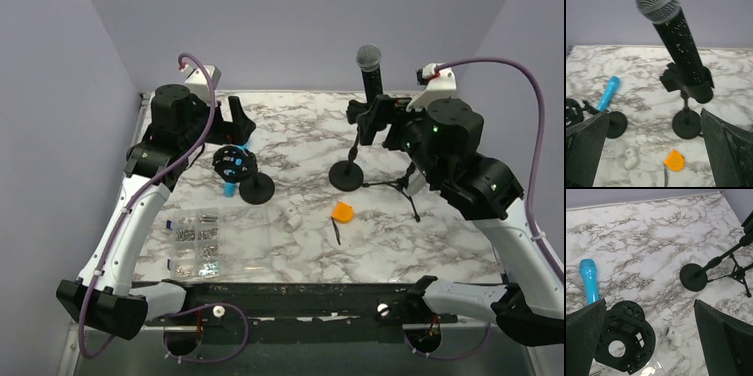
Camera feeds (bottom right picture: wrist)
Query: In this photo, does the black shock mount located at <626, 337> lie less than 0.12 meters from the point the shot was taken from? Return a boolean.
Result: False
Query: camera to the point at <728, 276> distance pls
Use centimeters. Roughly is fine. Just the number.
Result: 61
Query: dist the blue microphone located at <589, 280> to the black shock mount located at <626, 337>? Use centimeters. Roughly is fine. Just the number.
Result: 23
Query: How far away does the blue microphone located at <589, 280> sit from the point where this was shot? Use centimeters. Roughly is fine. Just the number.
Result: 42
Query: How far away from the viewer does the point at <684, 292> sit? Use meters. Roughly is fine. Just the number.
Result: 0.54
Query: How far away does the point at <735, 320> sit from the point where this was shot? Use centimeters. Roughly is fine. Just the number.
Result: 9
